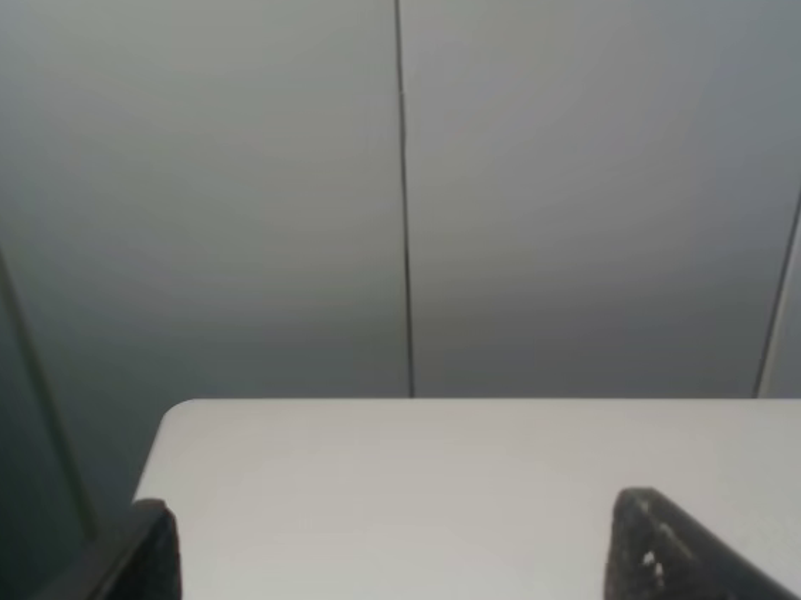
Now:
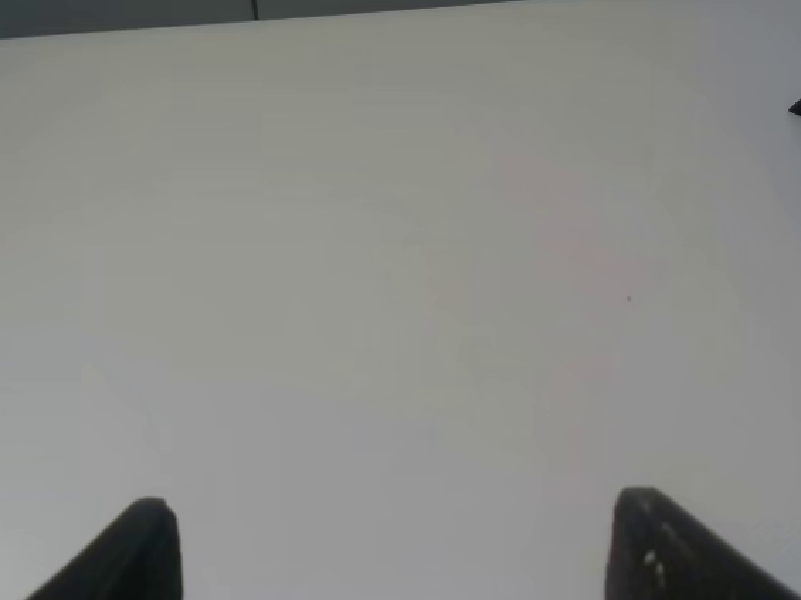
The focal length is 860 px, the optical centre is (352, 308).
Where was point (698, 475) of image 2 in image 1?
out of view
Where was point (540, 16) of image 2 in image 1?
[646, 415]
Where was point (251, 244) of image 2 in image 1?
[412, 591]
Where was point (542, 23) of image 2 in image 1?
[647, 421]
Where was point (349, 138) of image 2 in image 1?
[490, 505]
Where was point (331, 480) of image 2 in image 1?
out of view
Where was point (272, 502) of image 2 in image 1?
out of view
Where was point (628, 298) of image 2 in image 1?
out of view
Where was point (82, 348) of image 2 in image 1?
out of view
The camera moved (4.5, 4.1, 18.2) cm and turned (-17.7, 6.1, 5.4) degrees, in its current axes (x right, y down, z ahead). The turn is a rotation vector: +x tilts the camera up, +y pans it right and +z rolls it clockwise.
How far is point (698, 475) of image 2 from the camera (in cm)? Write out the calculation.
Same point in image 1: out of view, so can't triangulate
Estimated depth ≈ 41.6 cm
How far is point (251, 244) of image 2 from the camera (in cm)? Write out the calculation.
Same point in image 1: (412, 591)
Lens distortion: small
Without the rotation = (412, 591) rotated by (17.7, -6.1, -5.4) degrees = (332, 313)
Shift in x = 332 − 251 = 81 px
Pixels from centre = 332 − 352 = -20 px
Depth = (focal length × move right − pixels from centre × move ahead) / shift = (860 × 4.5 − (-20) × 18.2) / 81 = (3870 − (-364)) / 81 = 4234 / 81 = 52.3 cm
